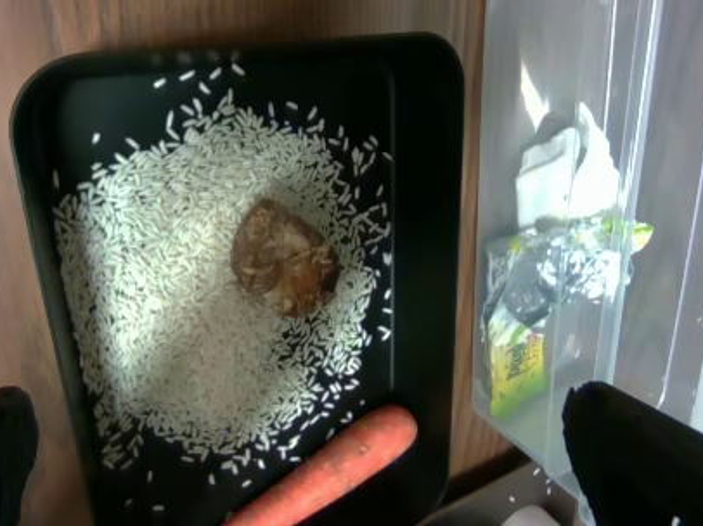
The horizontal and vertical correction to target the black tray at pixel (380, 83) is 3.9 cm right and 0.9 cm up.
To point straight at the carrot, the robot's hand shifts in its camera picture down.
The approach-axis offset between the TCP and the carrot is 15.8 cm.
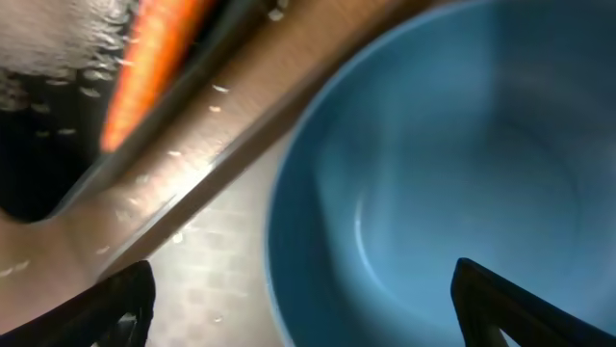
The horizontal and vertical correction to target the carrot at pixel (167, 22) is 6.8 cm left and 7.5 cm up.
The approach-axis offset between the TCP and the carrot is 9.7 cm.
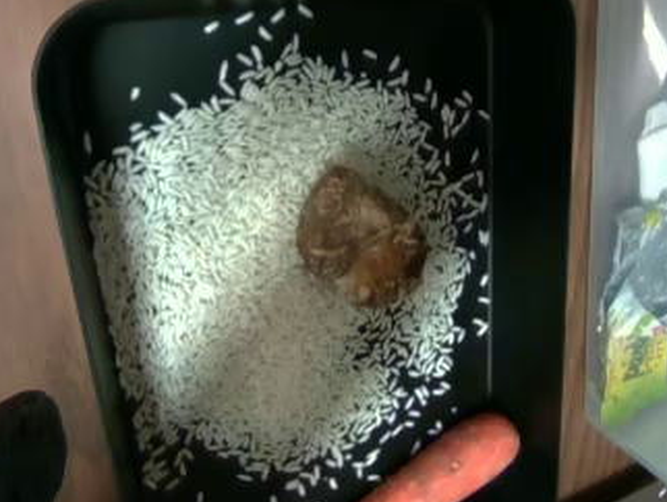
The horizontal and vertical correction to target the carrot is 4.4 cm right and 17.8 cm down.
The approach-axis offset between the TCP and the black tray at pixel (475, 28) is 20.7 cm.
